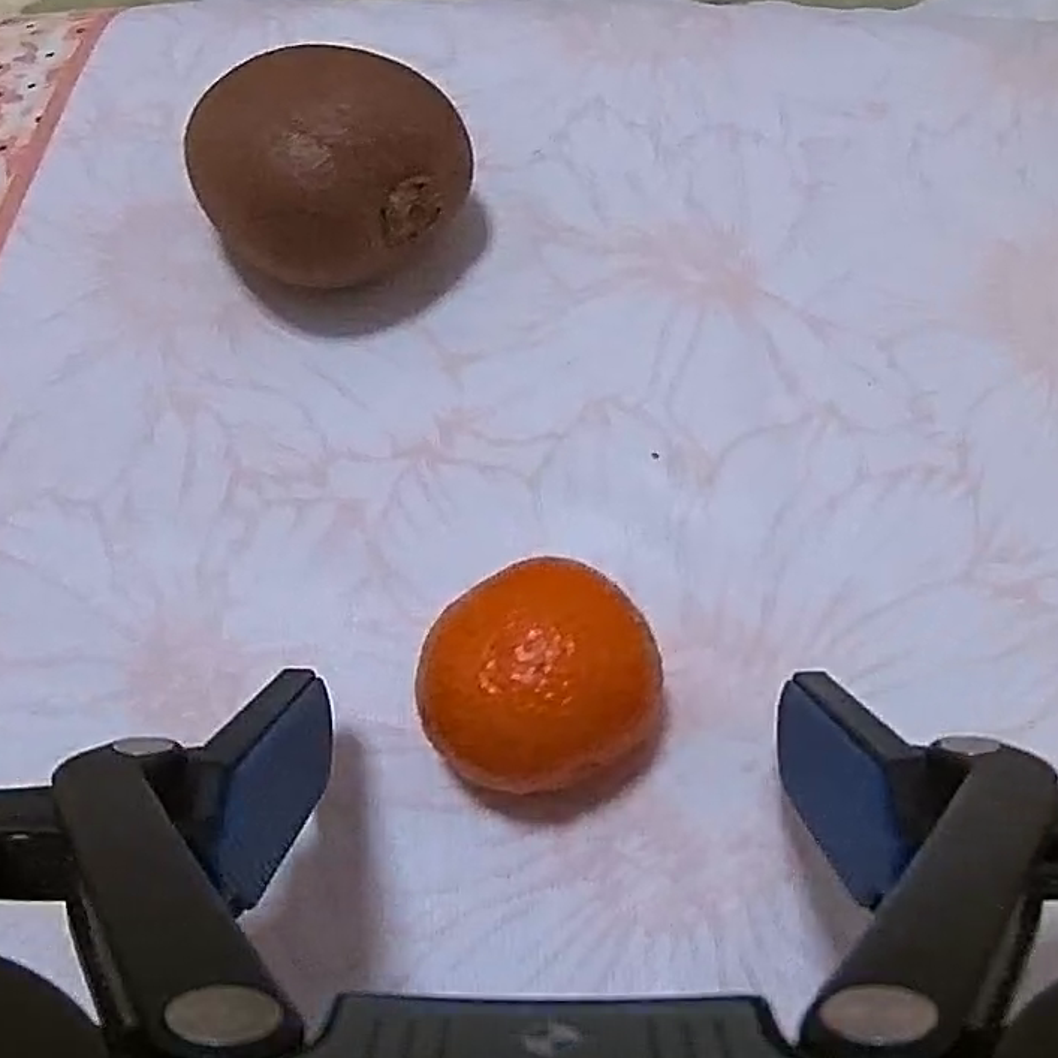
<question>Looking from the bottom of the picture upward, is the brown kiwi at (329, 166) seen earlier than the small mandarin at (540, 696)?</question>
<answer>no</answer>
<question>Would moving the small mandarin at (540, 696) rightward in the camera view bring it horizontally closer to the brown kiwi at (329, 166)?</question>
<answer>no</answer>
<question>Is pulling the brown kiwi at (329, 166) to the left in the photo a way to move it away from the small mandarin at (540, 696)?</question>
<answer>yes</answer>
